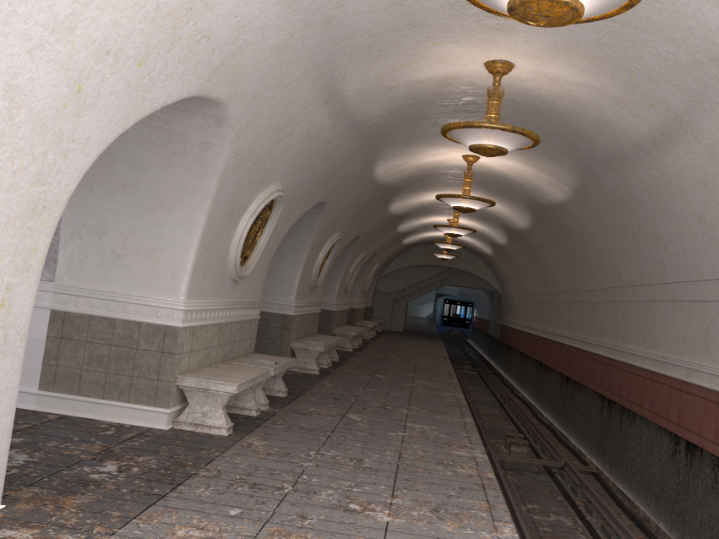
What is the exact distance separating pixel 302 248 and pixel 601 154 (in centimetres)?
566

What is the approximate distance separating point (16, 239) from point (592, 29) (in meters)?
4.67

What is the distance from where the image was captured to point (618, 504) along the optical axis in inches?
417

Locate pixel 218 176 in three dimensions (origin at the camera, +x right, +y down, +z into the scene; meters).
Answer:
(-1.29, -0.86, 6.90)

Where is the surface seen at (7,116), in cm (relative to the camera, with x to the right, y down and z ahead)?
(-171, -75, 369)

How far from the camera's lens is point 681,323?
938 centimetres

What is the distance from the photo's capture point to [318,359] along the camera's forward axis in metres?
14.5

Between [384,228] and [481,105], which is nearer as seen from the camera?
[481,105]

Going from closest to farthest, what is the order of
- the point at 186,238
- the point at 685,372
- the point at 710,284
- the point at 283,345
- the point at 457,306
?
the point at 186,238 → the point at 710,284 → the point at 685,372 → the point at 283,345 → the point at 457,306

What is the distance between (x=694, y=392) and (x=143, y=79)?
726 cm

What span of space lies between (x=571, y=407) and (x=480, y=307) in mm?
29208

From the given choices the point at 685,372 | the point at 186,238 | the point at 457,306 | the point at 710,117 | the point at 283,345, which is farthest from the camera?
the point at 457,306

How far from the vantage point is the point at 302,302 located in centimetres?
1391

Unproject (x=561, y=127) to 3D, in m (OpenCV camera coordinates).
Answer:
(2.50, -1.75, 9.16)

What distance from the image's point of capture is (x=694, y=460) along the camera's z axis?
880 cm

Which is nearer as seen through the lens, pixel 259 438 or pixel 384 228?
pixel 259 438

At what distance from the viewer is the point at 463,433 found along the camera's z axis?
904cm

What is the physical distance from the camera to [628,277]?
37.8ft

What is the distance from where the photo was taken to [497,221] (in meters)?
19.3

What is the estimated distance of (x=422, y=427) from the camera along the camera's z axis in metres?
9.16

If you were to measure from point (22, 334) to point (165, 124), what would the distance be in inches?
104

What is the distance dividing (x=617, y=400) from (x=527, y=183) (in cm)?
398

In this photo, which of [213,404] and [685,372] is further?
[685,372]
